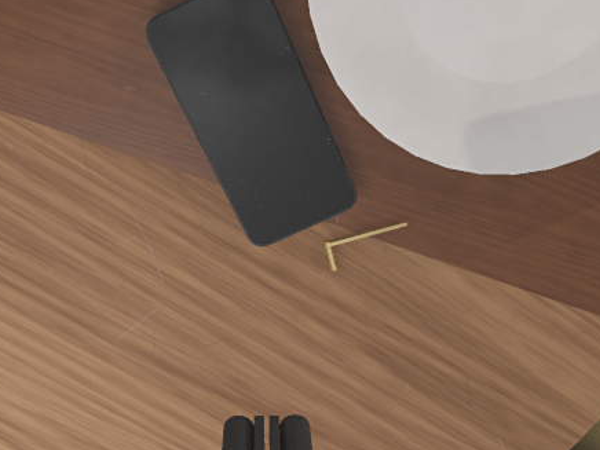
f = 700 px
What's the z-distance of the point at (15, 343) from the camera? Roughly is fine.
44 cm

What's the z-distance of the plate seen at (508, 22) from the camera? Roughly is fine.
39 cm

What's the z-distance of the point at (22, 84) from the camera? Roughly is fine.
38 cm

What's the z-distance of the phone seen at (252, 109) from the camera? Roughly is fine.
39 cm

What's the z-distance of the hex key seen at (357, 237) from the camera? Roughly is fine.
43 cm

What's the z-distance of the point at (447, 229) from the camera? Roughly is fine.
44 cm

